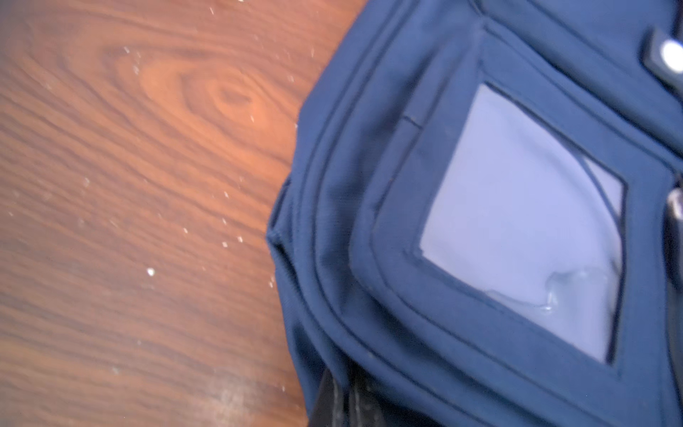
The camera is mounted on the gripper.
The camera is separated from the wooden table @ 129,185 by 12.0 cm.
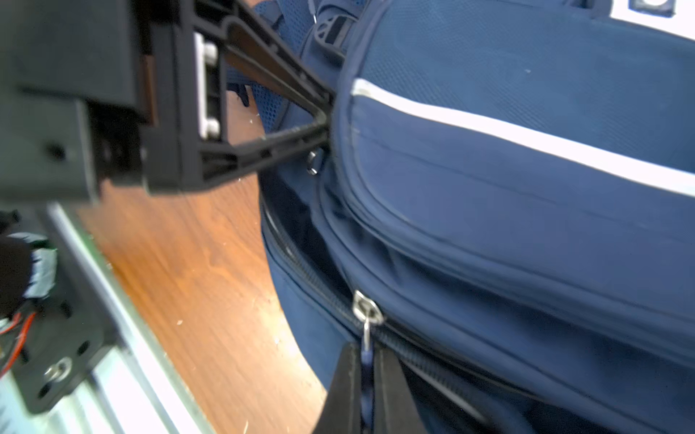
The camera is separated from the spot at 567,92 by 11.6 cm.
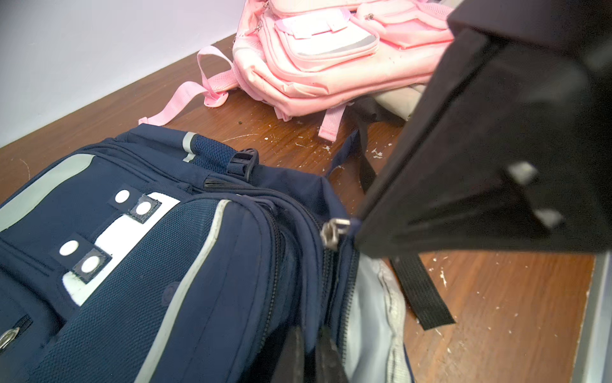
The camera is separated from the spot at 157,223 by 14.9 cm.
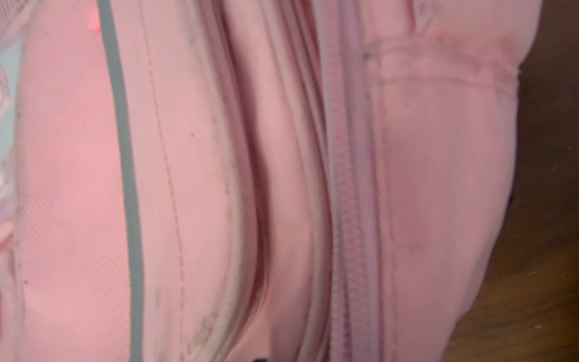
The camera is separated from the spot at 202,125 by 9.6 cm.
